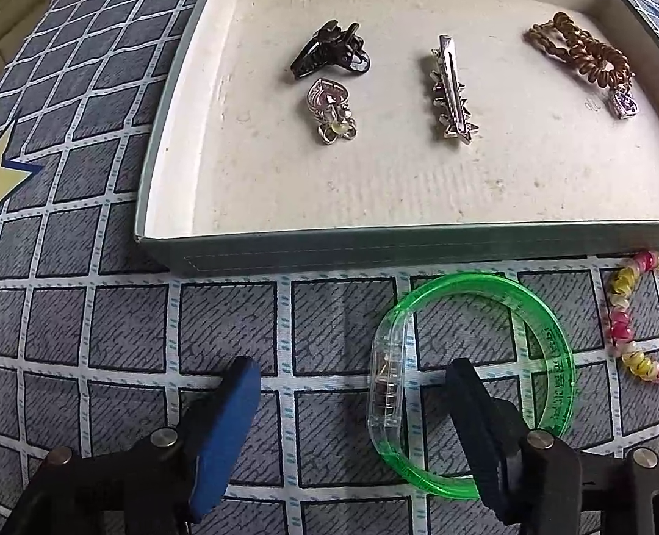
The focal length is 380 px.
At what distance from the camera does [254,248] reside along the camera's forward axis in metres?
0.11

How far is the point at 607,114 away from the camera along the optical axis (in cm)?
15.4

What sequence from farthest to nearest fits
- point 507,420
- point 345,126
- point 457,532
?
point 345,126 → point 457,532 → point 507,420

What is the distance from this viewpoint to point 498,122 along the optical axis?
151 millimetres

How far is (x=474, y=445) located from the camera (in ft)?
0.27

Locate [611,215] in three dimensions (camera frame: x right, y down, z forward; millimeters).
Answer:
(128, -24, 135)

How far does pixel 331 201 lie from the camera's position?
0.464 feet

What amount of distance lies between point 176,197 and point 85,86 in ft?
0.46

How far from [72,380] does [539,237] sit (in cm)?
18.4

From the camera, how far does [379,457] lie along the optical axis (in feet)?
0.37

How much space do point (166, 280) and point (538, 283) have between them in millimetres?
144

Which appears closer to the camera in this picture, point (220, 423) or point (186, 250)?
point (220, 423)

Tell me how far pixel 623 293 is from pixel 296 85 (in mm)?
173

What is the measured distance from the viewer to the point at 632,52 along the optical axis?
0.17m

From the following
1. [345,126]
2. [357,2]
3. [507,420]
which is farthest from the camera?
[357,2]

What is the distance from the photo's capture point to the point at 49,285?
0.454ft

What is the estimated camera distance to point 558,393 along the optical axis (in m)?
0.11

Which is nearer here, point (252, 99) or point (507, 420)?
point (507, 420)

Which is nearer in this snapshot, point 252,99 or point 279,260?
point 279,260

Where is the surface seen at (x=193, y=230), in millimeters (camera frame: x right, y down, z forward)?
(-54, -15, 142)

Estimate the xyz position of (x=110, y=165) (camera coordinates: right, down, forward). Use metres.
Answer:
(-0.107, -0.049, 0.157)

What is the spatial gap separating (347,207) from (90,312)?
0.376ft

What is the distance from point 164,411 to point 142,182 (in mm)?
80
